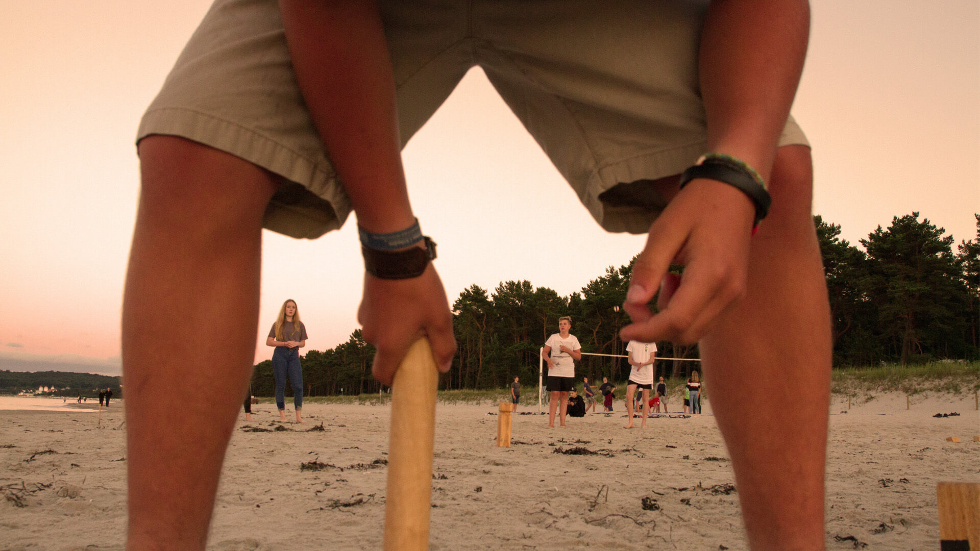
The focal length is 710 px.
What's the camera's distance to the brown leather wristband at (399, 261) (centimetres)? Answer in a sentence. The brown leather wristband at (399, 261) sits about 69.0 centimetres away.
Can I get the width of the wooden kubb stick at (412, 452) (centimetres)? Tell me briefly. The wooden kubb stick at (412, 452): about 3.6 centimetres.
Not the pixel distance, the real one: how far is the wooden kubb stick at (412, 452) from the brown leather wristband at (399, 261) (centimetres)? Tell me briefly. About 18.9 centimetres.
Give me the longest visible dimension of the brown leather wristband at (399, 261). Report lengths in centimetres. Tell me briefly. Looks like 6.9 centimetres.
